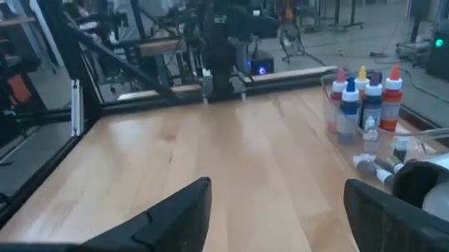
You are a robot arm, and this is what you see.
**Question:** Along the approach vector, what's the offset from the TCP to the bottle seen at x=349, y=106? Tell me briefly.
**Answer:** Roughly 352 mm ahead of the tips.

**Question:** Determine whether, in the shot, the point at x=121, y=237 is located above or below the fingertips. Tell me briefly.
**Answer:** The point at x=121, y=237 appears below the fingertips in the shot.

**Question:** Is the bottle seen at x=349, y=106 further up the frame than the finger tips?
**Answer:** Yes.

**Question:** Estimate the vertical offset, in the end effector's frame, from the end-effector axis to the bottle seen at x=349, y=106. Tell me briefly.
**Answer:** Go 35 mm down.

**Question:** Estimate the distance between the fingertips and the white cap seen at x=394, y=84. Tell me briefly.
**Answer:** I'd put it at 438 mm.

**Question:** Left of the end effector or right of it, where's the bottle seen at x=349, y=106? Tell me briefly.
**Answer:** Pretty sure it's right.

